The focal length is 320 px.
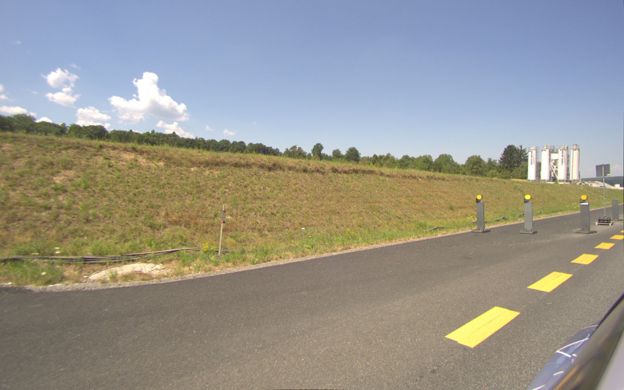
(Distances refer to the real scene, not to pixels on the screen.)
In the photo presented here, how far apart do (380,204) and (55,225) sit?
514 inches

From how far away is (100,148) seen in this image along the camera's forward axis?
11526mm

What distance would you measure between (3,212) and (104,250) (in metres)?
2.73

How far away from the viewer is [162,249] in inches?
322

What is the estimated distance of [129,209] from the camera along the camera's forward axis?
31.2 feet

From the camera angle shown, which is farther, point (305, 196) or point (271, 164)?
point (271, 164)

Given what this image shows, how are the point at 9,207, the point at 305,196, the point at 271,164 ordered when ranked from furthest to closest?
the point at 271,164, the point at 305,196, the point at 9,207

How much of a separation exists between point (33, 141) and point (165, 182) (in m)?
4.24

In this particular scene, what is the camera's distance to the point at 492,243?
31.3ft

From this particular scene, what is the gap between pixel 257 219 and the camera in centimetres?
1127

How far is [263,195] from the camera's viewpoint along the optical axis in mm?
12913

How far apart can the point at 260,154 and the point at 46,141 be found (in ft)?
27.3

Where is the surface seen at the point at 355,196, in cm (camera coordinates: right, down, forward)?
(240, 23, 1641)

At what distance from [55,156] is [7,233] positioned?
3.58 meters

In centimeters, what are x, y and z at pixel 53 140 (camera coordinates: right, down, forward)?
(-855, -163, 1083)

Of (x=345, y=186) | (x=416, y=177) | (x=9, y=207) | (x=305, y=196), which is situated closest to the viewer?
(x=9, y=207)

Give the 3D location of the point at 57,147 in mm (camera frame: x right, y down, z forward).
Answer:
(-8304, -1393, 10693)

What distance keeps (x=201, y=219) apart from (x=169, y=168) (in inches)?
123

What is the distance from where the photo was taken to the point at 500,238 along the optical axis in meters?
10.5

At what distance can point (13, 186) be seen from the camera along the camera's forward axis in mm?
8677

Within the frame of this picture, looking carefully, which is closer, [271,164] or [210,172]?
[210,172]

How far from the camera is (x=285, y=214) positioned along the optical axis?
40.4 feet

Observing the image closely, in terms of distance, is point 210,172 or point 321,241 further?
point 210,172
